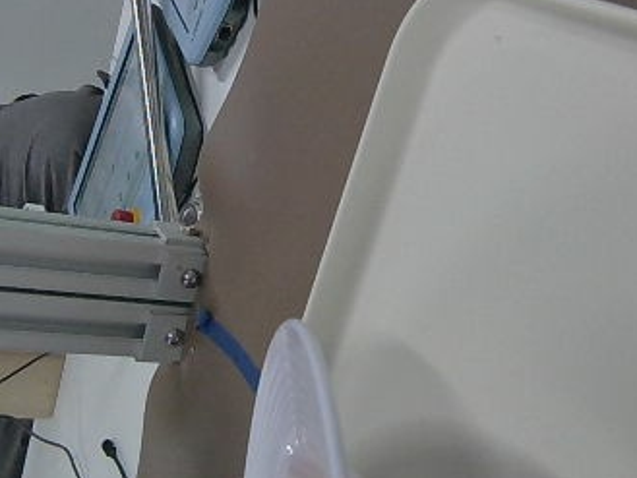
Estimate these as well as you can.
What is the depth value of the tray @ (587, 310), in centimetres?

22.5 centimetres.

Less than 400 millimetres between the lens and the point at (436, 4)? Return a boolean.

True

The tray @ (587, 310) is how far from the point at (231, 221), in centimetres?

23.0 centimetres.

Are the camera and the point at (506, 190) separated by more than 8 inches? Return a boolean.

True

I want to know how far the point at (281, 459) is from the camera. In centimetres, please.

26.1 centimetres.

